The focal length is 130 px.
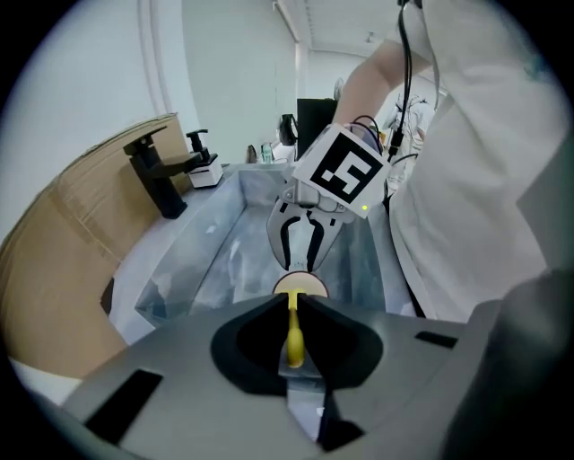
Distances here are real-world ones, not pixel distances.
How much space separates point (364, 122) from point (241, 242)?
14.59 inches

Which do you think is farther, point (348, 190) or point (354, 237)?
point (354, 237)

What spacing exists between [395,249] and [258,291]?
267 mm

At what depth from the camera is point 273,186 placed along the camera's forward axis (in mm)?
399

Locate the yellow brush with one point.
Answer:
[292, 338]

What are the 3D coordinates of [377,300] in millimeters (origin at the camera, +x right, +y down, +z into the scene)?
(118, 97, 151)

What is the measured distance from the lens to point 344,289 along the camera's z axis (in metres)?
0.258

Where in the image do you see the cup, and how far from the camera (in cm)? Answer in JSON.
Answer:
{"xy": [300, 283], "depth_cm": 18.7}

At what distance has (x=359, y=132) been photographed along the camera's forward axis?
0.501ft

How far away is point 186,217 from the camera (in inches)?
9.51

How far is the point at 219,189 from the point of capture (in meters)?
0.312

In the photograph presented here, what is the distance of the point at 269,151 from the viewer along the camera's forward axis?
4.276 feet

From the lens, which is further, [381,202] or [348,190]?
[381,202]

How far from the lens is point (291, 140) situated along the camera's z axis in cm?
197.2

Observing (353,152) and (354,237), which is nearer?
(353,152)

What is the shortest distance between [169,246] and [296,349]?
25.4 cm

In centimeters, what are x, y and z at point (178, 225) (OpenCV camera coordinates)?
(-22.1, -0.5, 22.7)

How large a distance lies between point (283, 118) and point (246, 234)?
2.307 metres

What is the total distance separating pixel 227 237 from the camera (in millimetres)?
374
